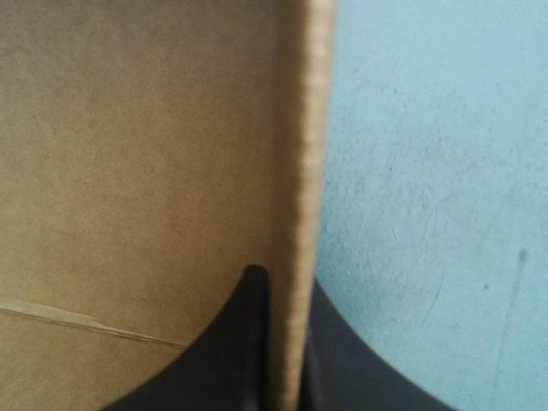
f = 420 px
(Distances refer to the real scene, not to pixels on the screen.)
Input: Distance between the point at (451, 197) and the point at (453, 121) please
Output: 6.4 centimeters
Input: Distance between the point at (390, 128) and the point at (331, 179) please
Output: 6.5 centimeters
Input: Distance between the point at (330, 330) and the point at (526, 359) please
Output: 29.6 centimeters
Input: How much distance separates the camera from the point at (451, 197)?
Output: 33.6 centimeters
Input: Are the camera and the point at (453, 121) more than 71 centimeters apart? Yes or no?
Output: No
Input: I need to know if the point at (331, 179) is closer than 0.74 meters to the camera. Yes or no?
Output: Yes
